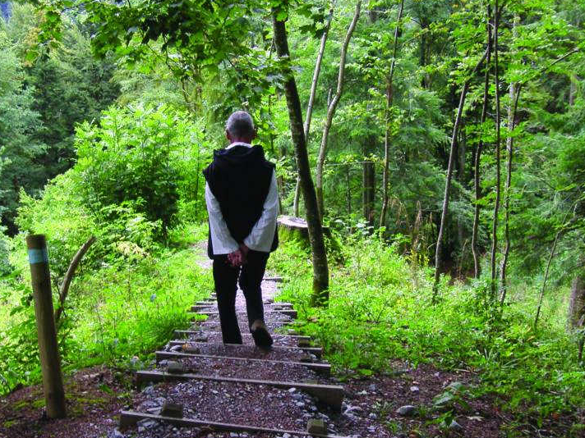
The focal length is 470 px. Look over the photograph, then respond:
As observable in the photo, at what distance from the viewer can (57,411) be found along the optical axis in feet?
10.7

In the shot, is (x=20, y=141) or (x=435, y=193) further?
(x=20, y=141)

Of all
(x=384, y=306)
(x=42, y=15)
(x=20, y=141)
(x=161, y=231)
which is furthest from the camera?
(x=20, y=141)

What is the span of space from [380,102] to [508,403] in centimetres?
1046

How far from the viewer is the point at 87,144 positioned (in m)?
10.9

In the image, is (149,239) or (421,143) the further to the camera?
(421,143)

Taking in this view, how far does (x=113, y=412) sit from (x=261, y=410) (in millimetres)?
1125

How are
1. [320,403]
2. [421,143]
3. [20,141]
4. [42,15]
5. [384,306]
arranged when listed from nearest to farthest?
[320,403] < [42,15] < [384,306] < [421,143] < [20,141]

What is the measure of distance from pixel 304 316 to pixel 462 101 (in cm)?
439

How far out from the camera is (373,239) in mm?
11289

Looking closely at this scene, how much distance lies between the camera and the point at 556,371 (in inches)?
193

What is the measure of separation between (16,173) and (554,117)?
32982mm

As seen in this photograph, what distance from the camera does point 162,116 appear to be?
463 inches

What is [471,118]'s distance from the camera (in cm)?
1917

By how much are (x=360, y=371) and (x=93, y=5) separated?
430cm

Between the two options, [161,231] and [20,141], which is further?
[20,141]

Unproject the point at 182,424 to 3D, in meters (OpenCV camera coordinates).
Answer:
(-0.77, 1.43, 3.19)

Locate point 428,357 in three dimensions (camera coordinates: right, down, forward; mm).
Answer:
(1466, 1512, 5274)

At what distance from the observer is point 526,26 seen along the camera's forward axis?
7.46 m

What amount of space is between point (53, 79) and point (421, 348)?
123ft

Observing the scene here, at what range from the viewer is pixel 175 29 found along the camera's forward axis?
3585 mm

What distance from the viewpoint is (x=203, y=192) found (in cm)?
1509

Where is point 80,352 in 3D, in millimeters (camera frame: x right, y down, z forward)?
(-2235, 1404, 4715)
